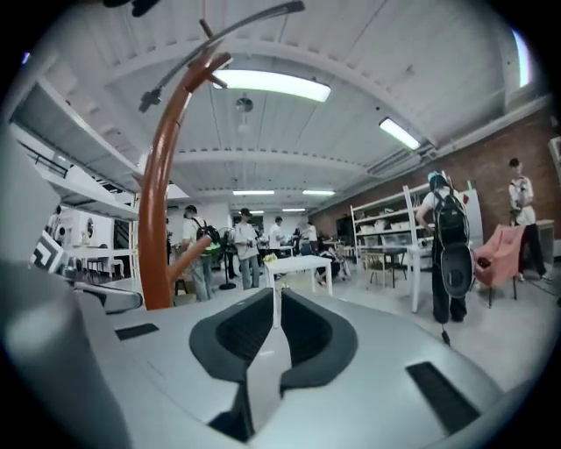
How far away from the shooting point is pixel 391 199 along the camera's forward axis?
311.4 centimetres

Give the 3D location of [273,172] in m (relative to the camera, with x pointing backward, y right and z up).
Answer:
(-3.627, -0.167, 1.420)

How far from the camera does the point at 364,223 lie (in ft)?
13.171

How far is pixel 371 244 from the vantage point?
11.772 ft

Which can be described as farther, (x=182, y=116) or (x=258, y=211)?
(x=258, y=211)

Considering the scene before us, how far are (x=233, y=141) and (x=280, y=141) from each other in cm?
94.1

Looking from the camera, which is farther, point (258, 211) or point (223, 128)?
point (258, 211)

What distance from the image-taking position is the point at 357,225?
14.056ft

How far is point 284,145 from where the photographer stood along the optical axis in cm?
253.7

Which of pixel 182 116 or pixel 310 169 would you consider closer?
pixel 182 116

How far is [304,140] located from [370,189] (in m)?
3.192

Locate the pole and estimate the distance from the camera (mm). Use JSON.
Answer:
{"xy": [158, 220], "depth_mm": 119}

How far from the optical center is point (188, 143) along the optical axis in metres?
2.057

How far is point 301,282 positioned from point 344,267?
1.091 m

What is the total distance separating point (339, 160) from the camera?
3.141 metres

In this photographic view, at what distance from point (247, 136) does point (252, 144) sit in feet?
0.824

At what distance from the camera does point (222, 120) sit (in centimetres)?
173.8

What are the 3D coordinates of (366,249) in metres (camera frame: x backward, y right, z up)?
(-3.727, 2.772, -0.873)
